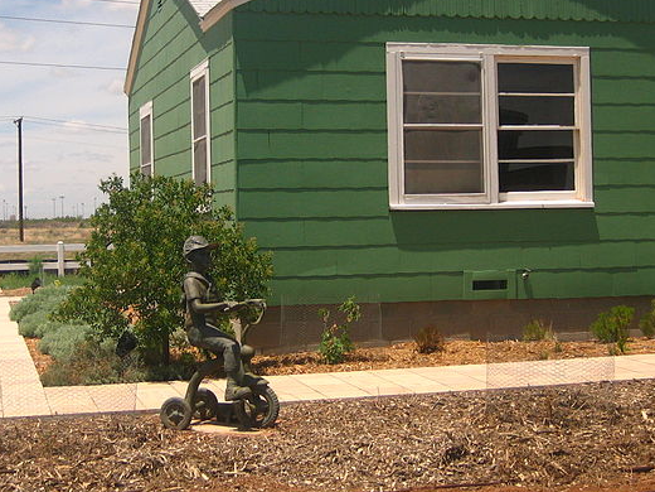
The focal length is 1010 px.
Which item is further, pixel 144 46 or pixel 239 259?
pixel 144 46

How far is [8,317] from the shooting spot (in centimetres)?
1530

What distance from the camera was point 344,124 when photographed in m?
10.5

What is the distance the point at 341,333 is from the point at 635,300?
3499 millimetres

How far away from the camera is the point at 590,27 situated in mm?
11239

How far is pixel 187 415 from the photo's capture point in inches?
272

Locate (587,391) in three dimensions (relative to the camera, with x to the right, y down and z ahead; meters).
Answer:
(1.96, 1.10, 7.68)

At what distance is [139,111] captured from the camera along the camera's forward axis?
1672cm

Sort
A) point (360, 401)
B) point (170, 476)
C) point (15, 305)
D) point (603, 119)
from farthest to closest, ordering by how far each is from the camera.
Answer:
point (15, 305) > point (603, 119) > point (360, 401) > point (170, 476)

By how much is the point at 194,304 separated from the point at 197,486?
1.61m

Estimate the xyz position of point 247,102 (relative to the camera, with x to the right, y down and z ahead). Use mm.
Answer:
(-814, -1455, 10206)

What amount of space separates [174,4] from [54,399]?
676 centimetres

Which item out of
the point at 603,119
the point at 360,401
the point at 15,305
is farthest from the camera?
the point at 15,305

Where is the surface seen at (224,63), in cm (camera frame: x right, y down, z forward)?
(-108, -192, 1058)

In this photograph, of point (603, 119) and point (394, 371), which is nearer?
point (394, 371)

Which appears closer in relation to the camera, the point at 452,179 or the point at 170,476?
the point at 170,476

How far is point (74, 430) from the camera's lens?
6.60m

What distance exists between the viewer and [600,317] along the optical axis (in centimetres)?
1110

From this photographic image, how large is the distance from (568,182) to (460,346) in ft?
7.53

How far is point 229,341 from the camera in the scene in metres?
7.03

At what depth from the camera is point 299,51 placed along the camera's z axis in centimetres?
1035

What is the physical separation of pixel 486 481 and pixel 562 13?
6.80m

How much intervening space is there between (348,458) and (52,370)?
163 inches
